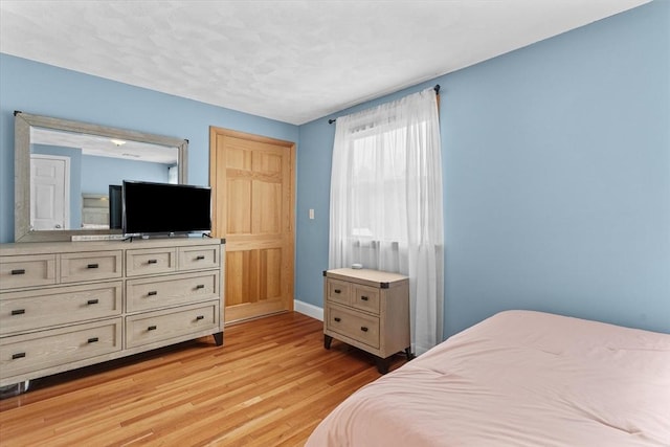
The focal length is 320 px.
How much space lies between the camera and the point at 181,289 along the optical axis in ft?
9.27

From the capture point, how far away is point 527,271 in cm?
223

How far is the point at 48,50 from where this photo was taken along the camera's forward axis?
7.70 feet

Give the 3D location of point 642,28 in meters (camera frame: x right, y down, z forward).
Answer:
(1.71, -1.09, 1.80)

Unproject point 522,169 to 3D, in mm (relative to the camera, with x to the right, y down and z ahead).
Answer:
(1309, -379, 2246)

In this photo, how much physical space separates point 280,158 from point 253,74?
1.45m

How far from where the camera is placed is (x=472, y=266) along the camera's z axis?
2.52 m

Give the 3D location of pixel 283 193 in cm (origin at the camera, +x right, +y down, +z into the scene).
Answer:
(-66, -39, 414)

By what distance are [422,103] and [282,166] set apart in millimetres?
1994

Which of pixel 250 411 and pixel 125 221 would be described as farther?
pixel 125 221

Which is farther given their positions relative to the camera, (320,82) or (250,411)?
(320,82)

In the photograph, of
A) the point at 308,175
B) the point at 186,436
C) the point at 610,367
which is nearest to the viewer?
the point at 610,367

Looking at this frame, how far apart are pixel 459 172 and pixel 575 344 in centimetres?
148

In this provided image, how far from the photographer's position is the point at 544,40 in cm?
215

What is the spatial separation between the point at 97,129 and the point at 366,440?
3140 millimetres

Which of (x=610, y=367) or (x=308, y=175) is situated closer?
(x=610, y=367)

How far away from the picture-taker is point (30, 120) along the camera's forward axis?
8.08 feet

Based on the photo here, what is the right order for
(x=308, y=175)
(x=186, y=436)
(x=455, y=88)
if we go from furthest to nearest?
(x=308, y=175) > (x=455, y=88) > (x=186, y=436)

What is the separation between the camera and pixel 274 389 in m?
2.28

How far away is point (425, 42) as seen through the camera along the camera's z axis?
2.19 meters

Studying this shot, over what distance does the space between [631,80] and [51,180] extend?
13.3ft

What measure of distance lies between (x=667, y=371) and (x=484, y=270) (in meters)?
1.26

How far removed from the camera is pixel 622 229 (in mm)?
1856
